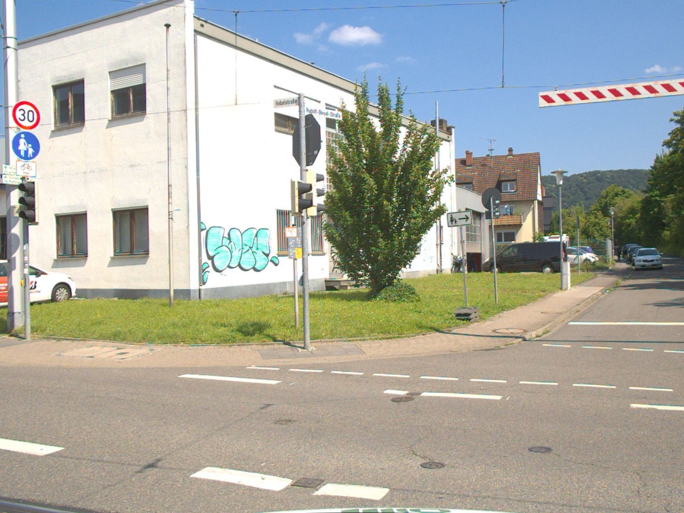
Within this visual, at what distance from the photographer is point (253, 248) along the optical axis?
23323 mm

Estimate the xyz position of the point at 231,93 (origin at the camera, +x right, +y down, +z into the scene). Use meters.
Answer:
(-3.59, -5.06, 22.56)

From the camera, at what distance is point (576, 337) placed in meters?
13.8

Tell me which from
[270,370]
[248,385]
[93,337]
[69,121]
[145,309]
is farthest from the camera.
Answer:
[69,121]

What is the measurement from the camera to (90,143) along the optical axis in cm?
2294

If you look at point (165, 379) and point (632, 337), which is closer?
point (165, 379)

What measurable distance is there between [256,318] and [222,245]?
6691mm

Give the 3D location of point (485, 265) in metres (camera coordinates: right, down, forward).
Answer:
(8.89, 0.54, 42.44)

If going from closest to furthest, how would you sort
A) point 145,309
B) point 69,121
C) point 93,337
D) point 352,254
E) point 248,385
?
point 248,385
point 93,337
point 145,309
point 352,254
point 69,121

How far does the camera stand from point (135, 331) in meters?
14.2

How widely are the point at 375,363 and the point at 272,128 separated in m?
14.8

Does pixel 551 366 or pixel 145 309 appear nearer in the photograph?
pixel 551 366

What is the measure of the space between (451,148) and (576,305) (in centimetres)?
2296

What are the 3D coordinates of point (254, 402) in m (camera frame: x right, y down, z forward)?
(-1.03, 1.65, 8.17)

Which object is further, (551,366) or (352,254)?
(352,254)

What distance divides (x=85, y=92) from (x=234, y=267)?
742cm

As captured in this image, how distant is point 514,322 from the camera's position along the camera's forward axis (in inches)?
618

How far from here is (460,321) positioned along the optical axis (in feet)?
49.0

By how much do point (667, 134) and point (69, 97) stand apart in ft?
192

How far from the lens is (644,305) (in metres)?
20.1

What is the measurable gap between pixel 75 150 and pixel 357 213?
10.5m

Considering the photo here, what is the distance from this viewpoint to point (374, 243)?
19334mm

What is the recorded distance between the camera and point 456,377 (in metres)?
9.77
